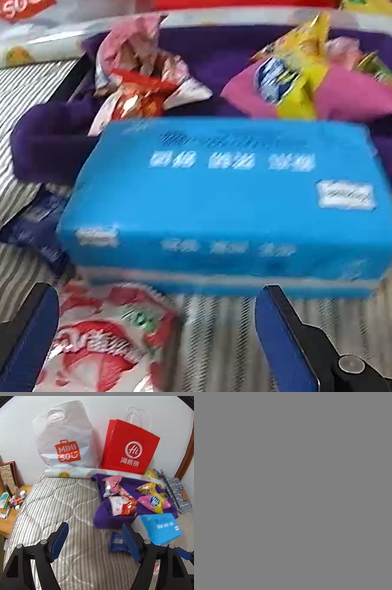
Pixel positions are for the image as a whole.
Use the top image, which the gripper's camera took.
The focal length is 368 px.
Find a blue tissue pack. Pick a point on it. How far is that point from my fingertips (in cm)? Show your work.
Where the fingertips would meet: at (160, 298), depth ≈ 12.9 cm
Blue tissue pack: at (233, 203), depth ≈ 15.5 cm
Forward = object depth - fingertip depth = 15.5 - 12.9 = 2.6 cm
Right of the fingertips ≈ 3.2 cm
Down from the fingertips ≈ -3.4 cm
Straight-line distance = √(forward² + right² + down²) = √(2.6² + 3.2² + (-3.4)²) = 5.3 cm
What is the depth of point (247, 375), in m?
0.15
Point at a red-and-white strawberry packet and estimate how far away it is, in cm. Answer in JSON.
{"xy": [109, 352], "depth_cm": 15.1}
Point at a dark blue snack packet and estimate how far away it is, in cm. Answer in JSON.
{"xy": [37, 226], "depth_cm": 22.2}
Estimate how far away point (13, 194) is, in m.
0.27
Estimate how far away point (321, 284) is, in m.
0.16
